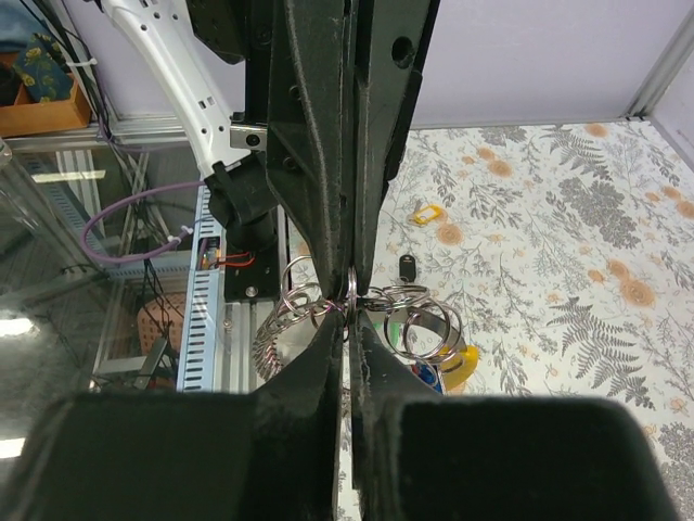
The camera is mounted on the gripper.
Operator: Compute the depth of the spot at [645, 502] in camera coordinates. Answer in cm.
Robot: 2.9 cm
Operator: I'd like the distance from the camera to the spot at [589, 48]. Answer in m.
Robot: 0.751 m
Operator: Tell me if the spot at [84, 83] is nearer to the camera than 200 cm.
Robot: yep
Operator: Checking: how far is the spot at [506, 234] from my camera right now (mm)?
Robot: 627 mm
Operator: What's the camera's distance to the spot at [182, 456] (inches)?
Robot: 1.2 in
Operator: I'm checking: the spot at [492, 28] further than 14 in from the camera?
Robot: yep
